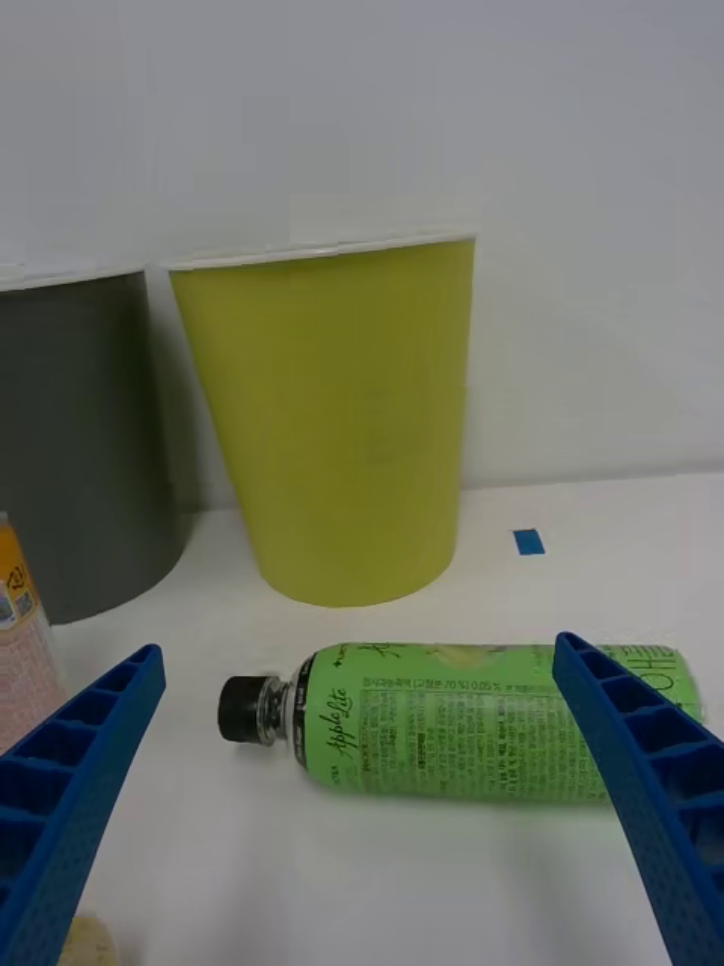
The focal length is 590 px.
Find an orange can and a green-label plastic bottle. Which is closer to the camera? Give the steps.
Orange can: at (23, 642), depth ~ 27.2 cm
Green-label plastic bottle: at (483, 720), depth ~ 23.7 cm
Comparison: 23.7 < 27.2
Closer: green-label plastic bottle
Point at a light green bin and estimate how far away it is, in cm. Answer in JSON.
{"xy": [344, 430], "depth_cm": 34.5}
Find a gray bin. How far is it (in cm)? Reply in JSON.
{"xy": [77, 439], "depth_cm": 37.9}
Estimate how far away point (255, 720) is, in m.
0.272
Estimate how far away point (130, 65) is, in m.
0.413
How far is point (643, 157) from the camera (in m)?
0.431
